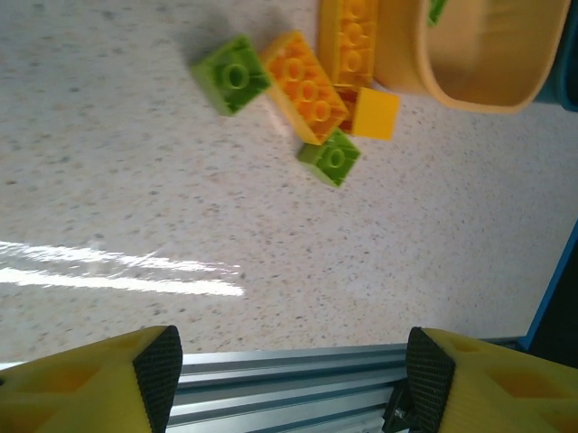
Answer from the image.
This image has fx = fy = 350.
Between pixel <356, 287> and pixel <175, 347>, the one closer to the camera is pixel <175, 347>.
The depth of pixel <223, 68> is 188 mm.
Measured from the camera, pixel <74, 249> is 192 mm away.
Relative to the camera, pixel <549, 115> sits at a depth of 435 mm.
